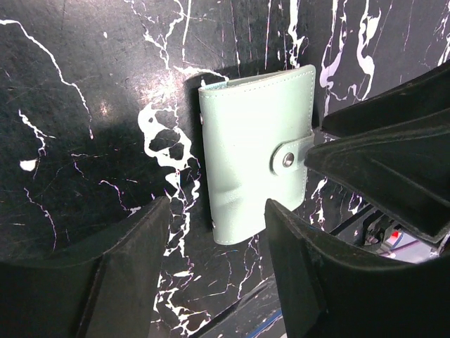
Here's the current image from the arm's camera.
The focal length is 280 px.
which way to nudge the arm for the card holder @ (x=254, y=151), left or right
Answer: Right.
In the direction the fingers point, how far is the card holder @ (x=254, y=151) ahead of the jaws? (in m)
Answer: About 0.029 metres.
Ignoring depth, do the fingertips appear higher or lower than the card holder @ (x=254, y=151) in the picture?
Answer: Lower.
